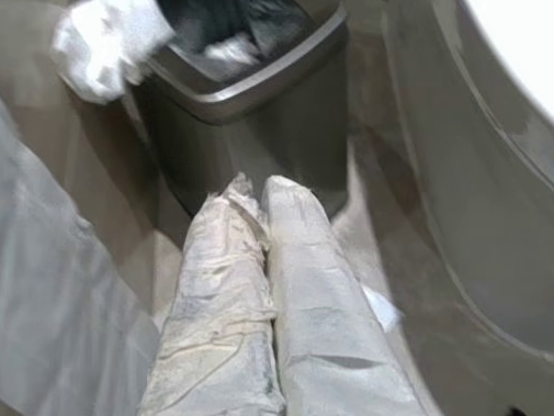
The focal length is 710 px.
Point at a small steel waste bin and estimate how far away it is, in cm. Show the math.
Pixel: (244, 89)
Edges: (135, 100), (345, 44)
Span in pixels = √((345 − 135)² + (100 − 44)²) = 217 px
Real span ≈ 20.4 cm
Distance from the camera = focal length × real span ÷ span in pixels = 710 × 20.4 ÷ 217 = 66.7 cm
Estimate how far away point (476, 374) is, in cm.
74.7
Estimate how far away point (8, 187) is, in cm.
27.2
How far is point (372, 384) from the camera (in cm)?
8.8
